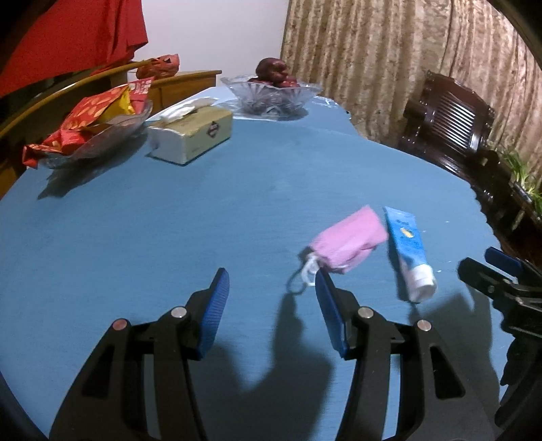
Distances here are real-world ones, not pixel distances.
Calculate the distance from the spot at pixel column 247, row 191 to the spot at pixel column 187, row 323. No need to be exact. 18 centimetres.
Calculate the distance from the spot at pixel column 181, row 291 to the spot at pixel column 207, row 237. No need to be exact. 6 centimetres.
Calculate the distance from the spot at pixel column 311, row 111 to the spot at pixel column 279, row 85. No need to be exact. 16 centimetres.
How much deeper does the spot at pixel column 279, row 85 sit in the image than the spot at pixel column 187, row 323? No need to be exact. 37 centimetres.
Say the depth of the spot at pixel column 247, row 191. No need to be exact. 24 centimetres.
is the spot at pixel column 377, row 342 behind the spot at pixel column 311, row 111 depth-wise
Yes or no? No.
